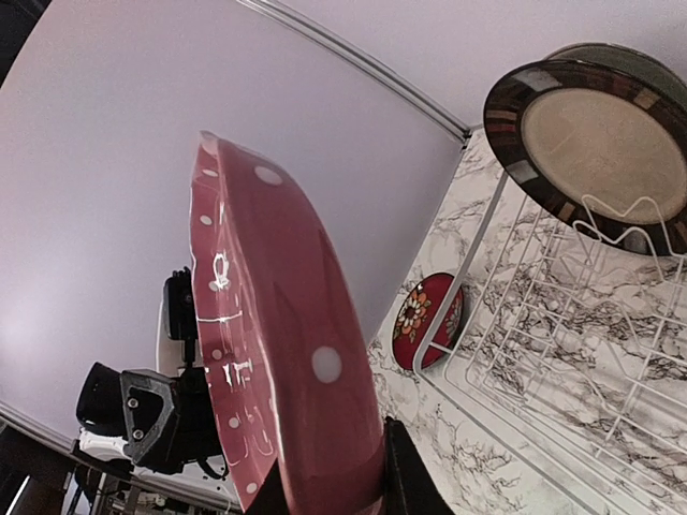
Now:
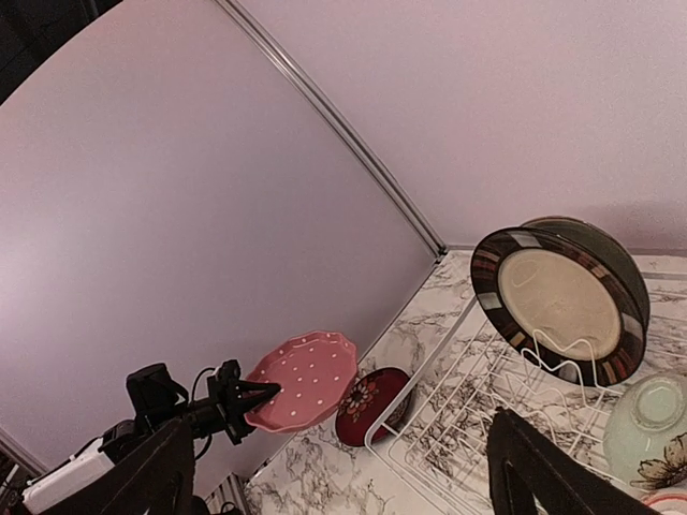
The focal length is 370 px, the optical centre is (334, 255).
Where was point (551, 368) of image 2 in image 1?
[613, 240]
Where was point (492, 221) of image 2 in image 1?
hidden
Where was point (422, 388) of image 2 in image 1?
[475, 290]
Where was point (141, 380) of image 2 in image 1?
moved
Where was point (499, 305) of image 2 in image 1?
[535, 174]
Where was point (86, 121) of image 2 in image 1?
[56, 123]
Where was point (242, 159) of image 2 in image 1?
[222, 99]
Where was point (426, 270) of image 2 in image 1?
[455, 159]
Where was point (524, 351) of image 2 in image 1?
[576, 224]
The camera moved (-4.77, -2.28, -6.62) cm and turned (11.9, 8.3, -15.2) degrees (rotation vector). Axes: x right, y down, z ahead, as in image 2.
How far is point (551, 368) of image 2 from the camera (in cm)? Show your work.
In image 1: (613, 240)
Lens distortion: too large to triangulate
Depth by eye ≈ 39.2 cm
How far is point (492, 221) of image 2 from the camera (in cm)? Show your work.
In image 1: hidden, so can't triangulate
Depth by eye ≈ 68.4 cm
